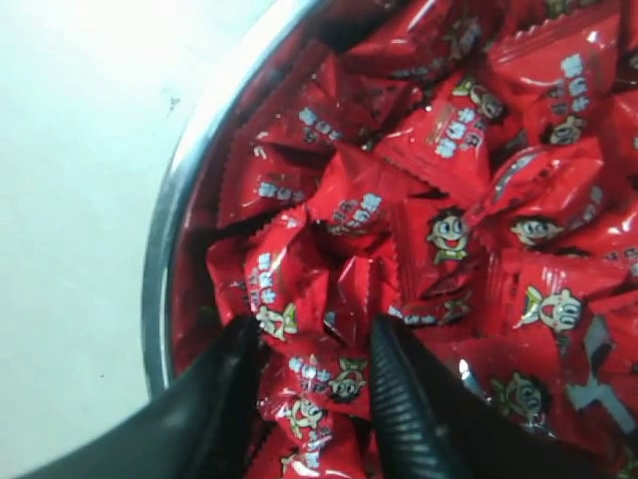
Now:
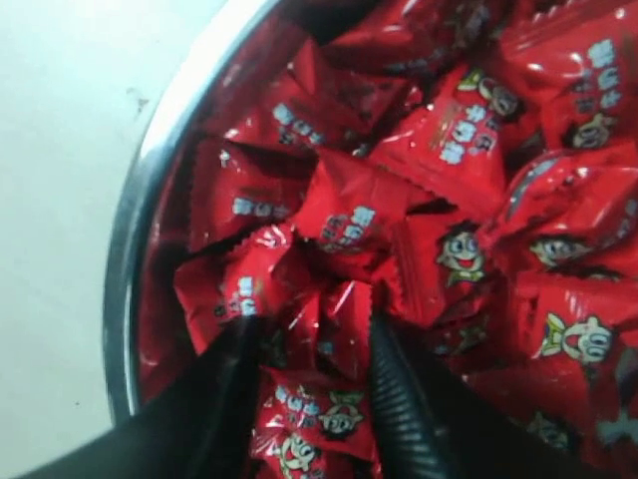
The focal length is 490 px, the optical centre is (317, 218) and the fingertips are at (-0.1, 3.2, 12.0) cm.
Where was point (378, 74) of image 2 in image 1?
[386, 79]
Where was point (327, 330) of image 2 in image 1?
[333, 302]
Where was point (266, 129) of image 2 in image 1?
[292, 130]
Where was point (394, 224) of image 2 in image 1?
[393, 206]
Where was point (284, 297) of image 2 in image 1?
[297, 271]
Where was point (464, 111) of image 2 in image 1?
[456, 113]
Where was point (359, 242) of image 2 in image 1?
[365, 225]
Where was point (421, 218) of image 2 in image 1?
[415, 201]
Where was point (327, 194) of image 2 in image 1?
[340, 182]
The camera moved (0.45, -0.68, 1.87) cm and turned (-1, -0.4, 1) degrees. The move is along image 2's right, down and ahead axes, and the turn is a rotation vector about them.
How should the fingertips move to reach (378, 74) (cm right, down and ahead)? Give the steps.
Match in image 1: (386, 79)
Lens distortion: small
Without the rotation = (386, 79) rotated by (1, 0.4, -1) degrees = (387, 68)
Disparity in x = 387 - 378 = 9 px, too small to triangulate
Depth ≈ 11.0 cm
Right of the camera = (x - centre x) * depth / focal length = (378 - 317) * 11.0 / 490 = 1.4 cm
Down from the camera = (y - centre y) * depth / focal length = (74 - 218) * 11.0 / 490 = -3.2 cm
Offset = (right, down, depth) - fingertips = (1.4, -3.2, 11.0) - (-0.1, 3.2, 12.0) = (1.5, -6.4, -1.0) cm
Between the fingers? no
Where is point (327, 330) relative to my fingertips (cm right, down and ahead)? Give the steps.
Match in image 1: (333, 302)
Lens distortion: small
Without the rotation = (333, 302) rotated by (1, 0.4, -1) degrees = (338, 293)
Disparity in y = 293 - 330 = -37 px
Pixels from centre = 293 - 218 = 75 px
Depth = (focal length * move down - pixels from centre * move ahead) / disparity = (490 * (-0.68) - 75 * 1.87) / (-37) = (-333.2 - 140.25) / (-37) = -473.45 / (-37) = 12.8 cm
Right of the camera = (x - centre x) * depth / focal length = (327 - 317) * 12.8 / 490 = 0.3 cm
Down from the camera = (y - centre y) * depth / focal length = (330 - 218) * 12.8 / 490 = 2.9 cm
Offset = (right, down, depth) - fingertips = (0.3, 2.9, 12.8) - (-0.1, 3.2, 12.0) = (0.4, -0.3, 0.8) cm
Between the fingers? maybe
